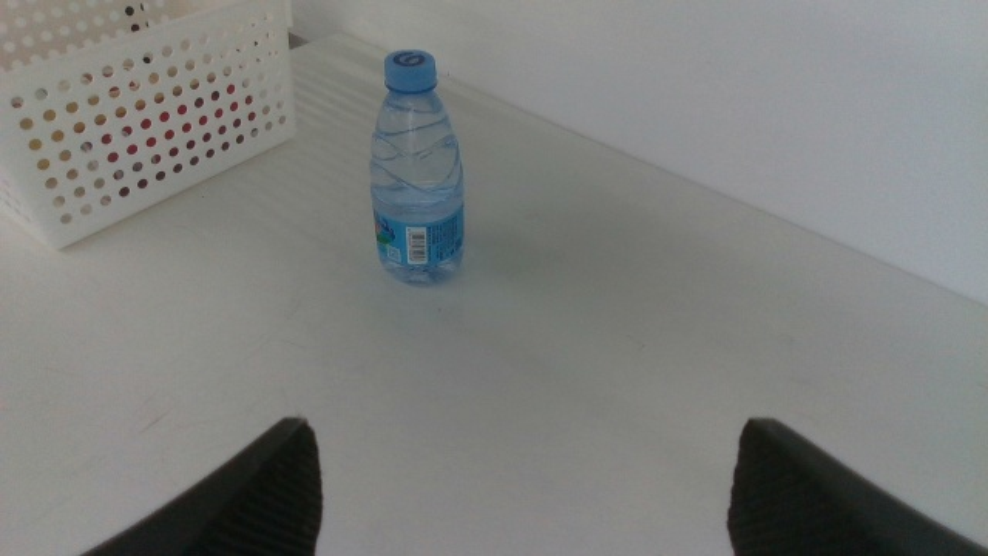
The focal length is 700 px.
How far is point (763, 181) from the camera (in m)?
0.613
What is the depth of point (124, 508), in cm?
38.5
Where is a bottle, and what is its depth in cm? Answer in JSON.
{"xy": [416, 170], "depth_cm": 45.6}
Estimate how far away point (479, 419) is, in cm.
44.0
